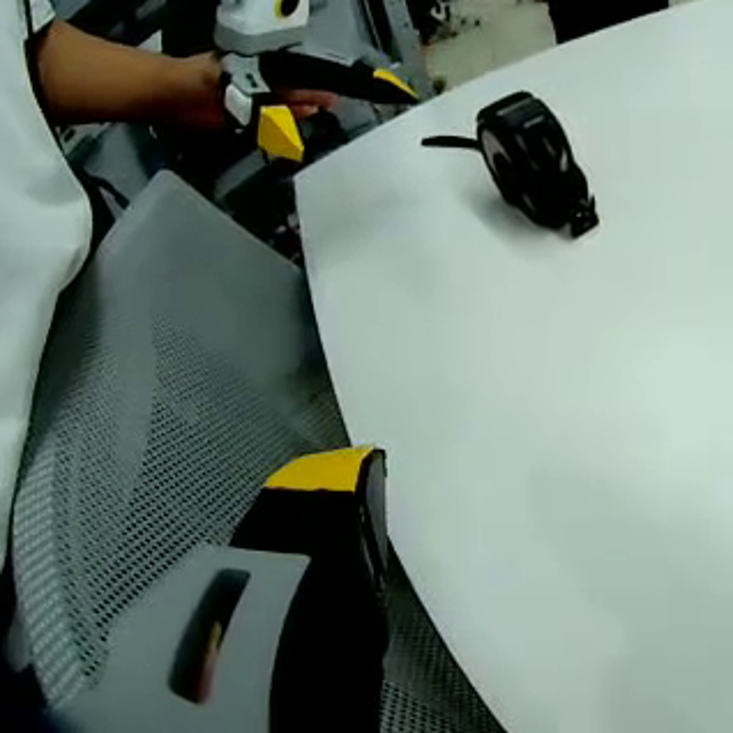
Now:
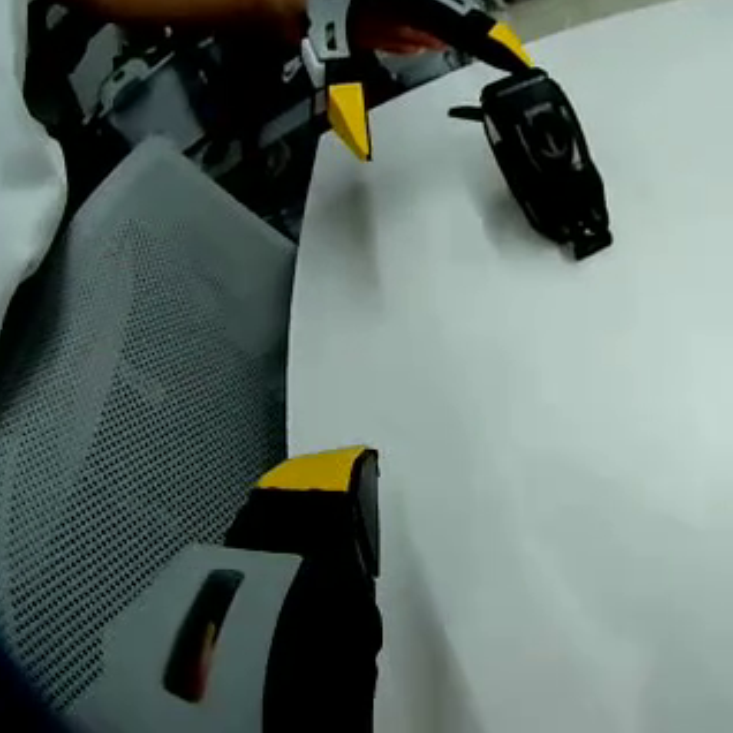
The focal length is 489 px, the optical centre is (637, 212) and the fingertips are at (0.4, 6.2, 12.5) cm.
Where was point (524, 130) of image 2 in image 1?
[524, 138]
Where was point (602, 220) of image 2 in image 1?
[589, 206]
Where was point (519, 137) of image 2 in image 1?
[520, 144]
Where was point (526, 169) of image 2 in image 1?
[524, 171]
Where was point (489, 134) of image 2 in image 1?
[485, 148]
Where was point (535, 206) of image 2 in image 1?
[534, 199]
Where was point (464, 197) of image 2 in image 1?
[459, 205]
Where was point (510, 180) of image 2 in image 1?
[502, 185]
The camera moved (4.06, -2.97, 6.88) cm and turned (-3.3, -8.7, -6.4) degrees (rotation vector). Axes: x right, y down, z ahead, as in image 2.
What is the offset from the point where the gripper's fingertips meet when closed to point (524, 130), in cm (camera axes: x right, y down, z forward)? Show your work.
In image 1: (524, 138)
Lens distortion: small
Without the rotation = (524, 138) rotated by (3.3, 8.7, 6.4) degrees = (610, 103)
Shift in x = 610 − 524 = 86 px
Pixels from centre = 610 − 637 = -27 px
Depth = (focal length × move right − pixels from centre × move ahead) ÷ shift = (489 × 4.06 − (-27) × 6.88) ÷ 86 = (1985.34 − (-185.76)) ÷ 86 = 2171.1 ÷ 86 = 25.2 cm
Right of the camera ≈ -6.0 cm
Down from the camera ≈ -4.4 cm
Offset = (right, down, depth) − fingertips = (-6.0, -4.4, 25.2) − (0.4, 6.2, 12.5) = (-6.4, -10.6, 12.7) cm
If I closed now, would that point be between the fingertips? no
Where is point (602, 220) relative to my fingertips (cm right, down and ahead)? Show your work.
In image 1: (589, 206)
Lens distortion: small
Without the rotation = (589, 206) rotated by (3.3, 8.7, 6.4) degrees = (666, 177)
Shift in x = 666 − 602 = 64 px
Pixels from centre = 666 − 637 = 29 px
Depth = (focal length × move right − pixels from centre × move ahead) ÷ shift = (489 × 4.06 − 29 × 6.88) ÷ 64 = (1985.34 − 199.52) ÷ 64 = 1785.82 ÷ 64 = 27.9 cm
Right of the camera = (x − centre x) × depth ÷ focal length = (602 − 637) × 27.9 ÷ 489 = -2.0 cm
Down from the camera = (y − centre y) × depth ÷ focal length = (220 − 212) × 27.9 ÷ 489 = 0.5 cm
Offset = (right, down, depth) − fingertips = (-2.0, 0.5, 27.9) − (0.4, 6.2, 12.5) = (-2.4, -5.7, 15.4) cm
If I closed now, would that point be between the fingertips? no
